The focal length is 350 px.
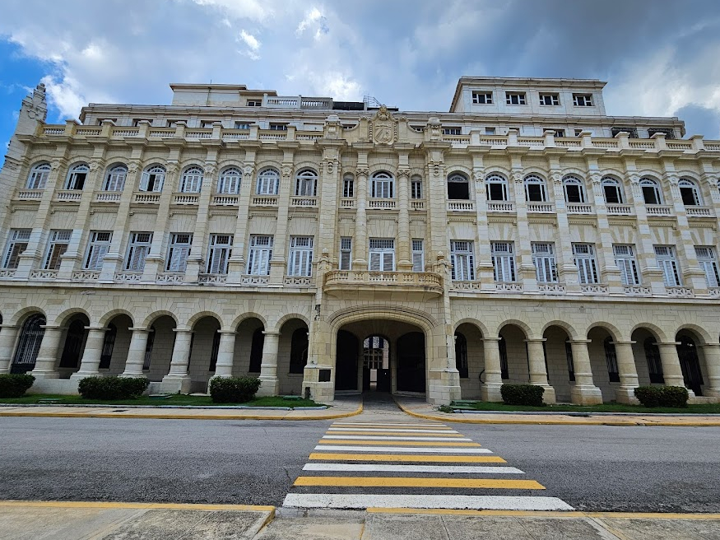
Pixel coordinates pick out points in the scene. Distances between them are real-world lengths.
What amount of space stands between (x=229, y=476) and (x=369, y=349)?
20631 millimetres

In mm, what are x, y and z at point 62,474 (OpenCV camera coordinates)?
(-5200, 3575, 6100)

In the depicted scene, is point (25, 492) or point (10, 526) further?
point (25, 492)

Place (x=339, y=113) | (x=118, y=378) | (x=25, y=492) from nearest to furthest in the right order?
1. (x=25, y=492)
2. (x=118, y=378)
3. (x=339, y=113)

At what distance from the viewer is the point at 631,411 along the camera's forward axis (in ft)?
52.5

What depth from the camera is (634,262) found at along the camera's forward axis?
22169mm

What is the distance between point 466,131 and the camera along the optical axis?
30.1m

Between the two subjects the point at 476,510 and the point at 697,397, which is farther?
the point at 697,397

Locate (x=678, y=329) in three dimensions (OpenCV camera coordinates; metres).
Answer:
(18.94, 3.55, 20.42)

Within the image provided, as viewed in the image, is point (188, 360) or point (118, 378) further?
point (188, 360)

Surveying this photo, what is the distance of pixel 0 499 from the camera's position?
16.5 feet

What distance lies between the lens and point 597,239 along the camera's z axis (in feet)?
73.5

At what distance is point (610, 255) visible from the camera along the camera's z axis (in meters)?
21.7

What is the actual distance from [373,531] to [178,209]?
2417 cm

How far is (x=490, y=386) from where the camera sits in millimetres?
19177

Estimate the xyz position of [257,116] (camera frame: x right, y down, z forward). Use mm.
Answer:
(-9131, -13626, 31628)

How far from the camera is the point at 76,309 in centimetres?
2106

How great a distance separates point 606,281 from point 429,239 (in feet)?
36.4

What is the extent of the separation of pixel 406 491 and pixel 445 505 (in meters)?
0.75

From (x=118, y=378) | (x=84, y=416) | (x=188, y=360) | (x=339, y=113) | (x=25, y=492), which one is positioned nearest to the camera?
(x=25, y=492)

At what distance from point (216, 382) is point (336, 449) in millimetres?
11093

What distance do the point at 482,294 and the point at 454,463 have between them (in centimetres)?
1496

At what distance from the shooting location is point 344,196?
23.9 m
